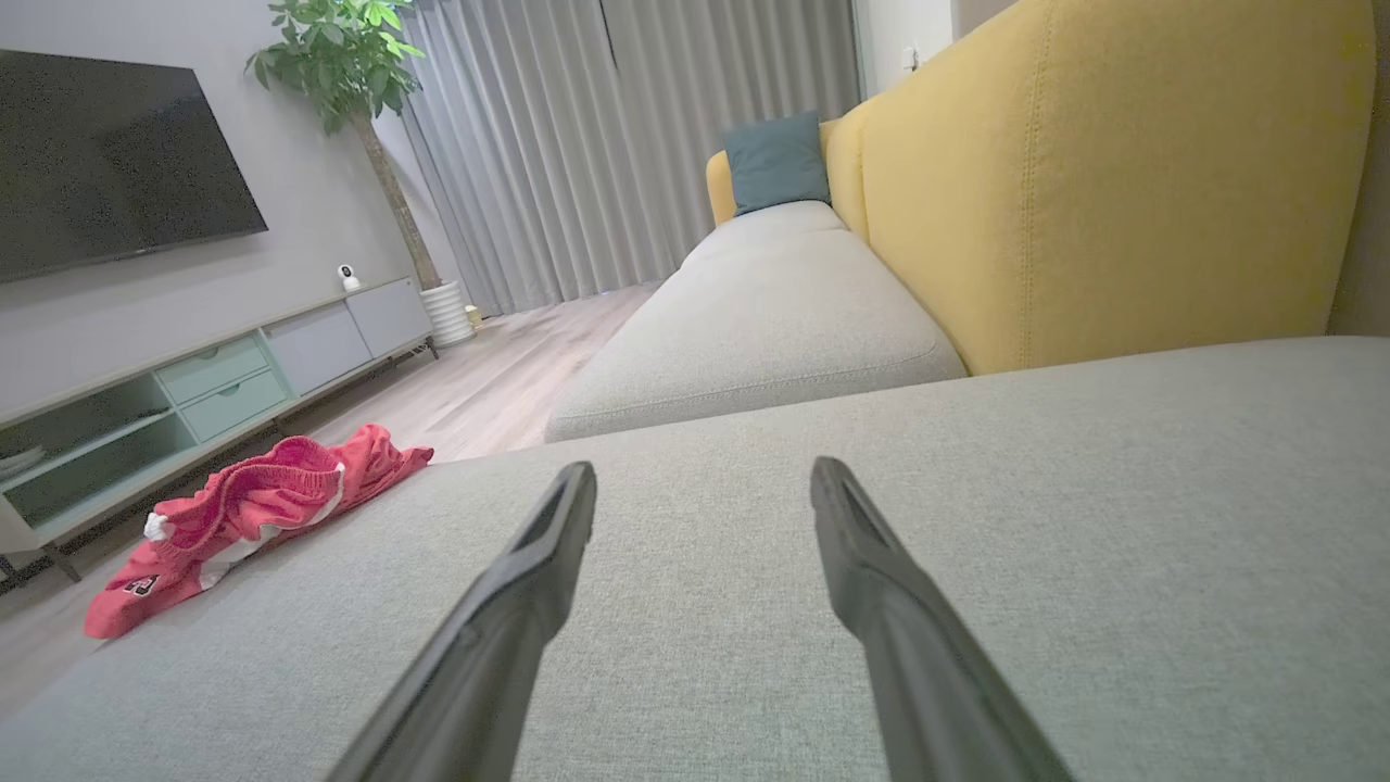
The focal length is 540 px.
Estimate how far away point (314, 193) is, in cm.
288.4
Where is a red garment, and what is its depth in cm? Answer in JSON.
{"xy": [263, 501], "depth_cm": 45.4}
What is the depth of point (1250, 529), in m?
0.224
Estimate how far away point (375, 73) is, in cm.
282.7
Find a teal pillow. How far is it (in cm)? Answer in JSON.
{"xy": [774, 148], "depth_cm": 255.4}
